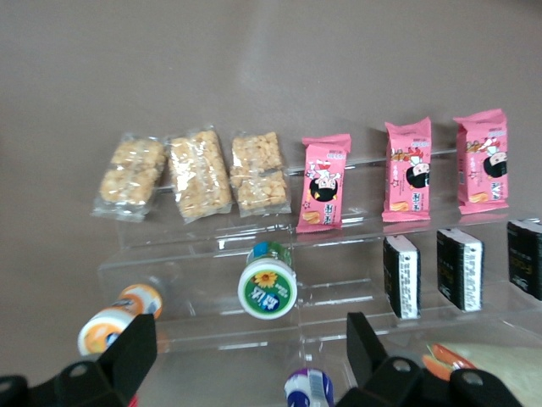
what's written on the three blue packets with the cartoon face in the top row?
the packets with the cartoon face are pink, not blue.
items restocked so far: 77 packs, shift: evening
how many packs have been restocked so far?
77 packs
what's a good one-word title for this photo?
snacks
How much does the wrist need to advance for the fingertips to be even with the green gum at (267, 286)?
About 5.6 in.
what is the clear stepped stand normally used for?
it's used for displaying small items on different levels.
